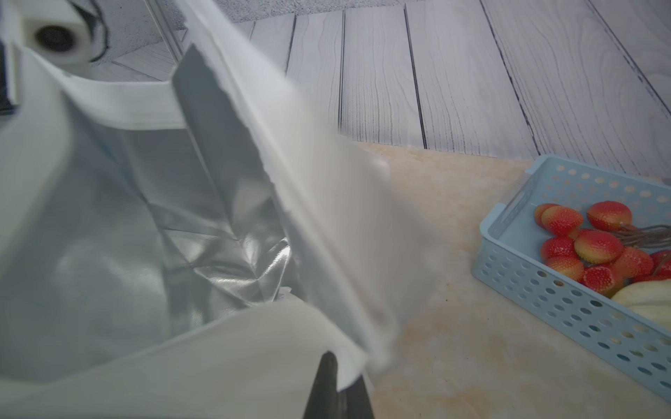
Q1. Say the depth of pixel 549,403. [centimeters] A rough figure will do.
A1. Roughly 22 cm from the viewpoint.

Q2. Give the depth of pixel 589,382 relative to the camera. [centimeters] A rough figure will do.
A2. Approximately 23 cm.

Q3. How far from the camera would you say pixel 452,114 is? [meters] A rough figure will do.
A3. That's 0.48 m.

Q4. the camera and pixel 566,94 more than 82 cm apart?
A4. no

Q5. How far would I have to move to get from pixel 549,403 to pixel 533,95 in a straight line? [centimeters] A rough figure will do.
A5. They're about 44 cm apart.

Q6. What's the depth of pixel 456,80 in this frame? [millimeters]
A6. About 449 mm from the camera.

